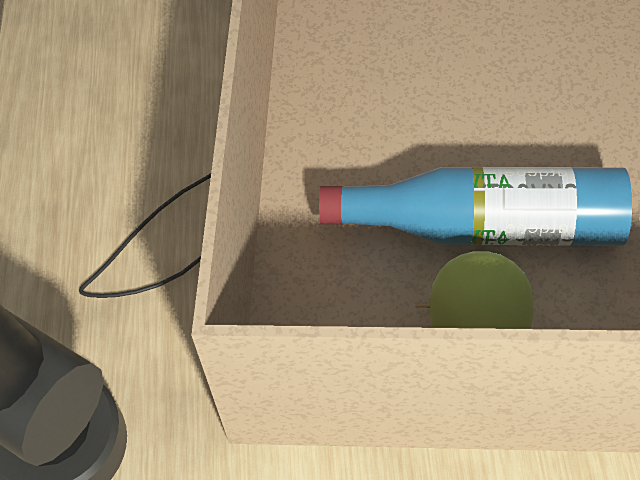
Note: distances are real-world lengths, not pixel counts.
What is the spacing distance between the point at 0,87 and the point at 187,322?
308 mm

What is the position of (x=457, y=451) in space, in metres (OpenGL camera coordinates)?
(0.096, -0.148, -0.707)

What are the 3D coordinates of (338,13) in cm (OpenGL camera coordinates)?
(1.7, 21.0, -93.6)

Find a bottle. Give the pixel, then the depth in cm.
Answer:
[494,205], 74.7 cm

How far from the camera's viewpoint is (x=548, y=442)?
27.22 inches

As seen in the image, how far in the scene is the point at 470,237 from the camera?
76.0 cm

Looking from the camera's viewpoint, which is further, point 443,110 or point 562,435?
point 443,110

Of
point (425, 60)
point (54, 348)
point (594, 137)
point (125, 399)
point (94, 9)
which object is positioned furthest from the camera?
point (94, 9)

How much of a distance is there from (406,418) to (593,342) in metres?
0.153

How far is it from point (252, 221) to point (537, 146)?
25.0cm

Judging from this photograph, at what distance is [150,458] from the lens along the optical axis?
0.716 m

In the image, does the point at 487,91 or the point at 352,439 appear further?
the point at 487,91

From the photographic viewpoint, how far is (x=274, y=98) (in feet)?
2.903

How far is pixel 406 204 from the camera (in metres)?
0.761

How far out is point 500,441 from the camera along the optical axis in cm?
69.3

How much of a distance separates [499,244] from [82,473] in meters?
0.347

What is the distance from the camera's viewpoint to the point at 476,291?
0.683m

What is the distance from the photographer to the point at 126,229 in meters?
0.822
